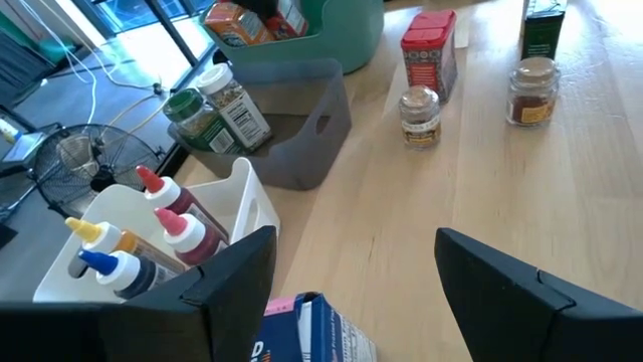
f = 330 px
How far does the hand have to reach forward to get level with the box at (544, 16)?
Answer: 233 mm.
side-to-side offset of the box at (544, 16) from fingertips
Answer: 190 mm to the right.
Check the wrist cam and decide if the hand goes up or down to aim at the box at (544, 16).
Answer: Up.
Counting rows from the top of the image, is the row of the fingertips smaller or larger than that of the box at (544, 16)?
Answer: Larger.
